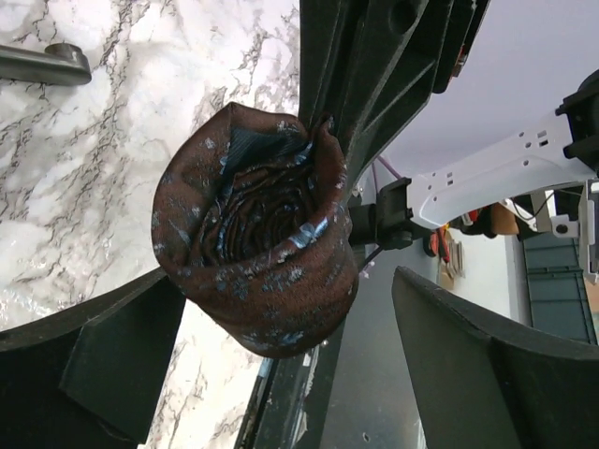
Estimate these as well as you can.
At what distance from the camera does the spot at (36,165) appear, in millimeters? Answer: 249
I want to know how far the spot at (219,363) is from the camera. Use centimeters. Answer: 35.7
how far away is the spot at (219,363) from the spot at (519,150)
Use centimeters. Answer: 36.7
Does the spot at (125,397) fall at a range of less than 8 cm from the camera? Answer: No.
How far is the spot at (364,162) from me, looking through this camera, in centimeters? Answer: 16.5
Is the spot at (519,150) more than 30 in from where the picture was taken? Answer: No.
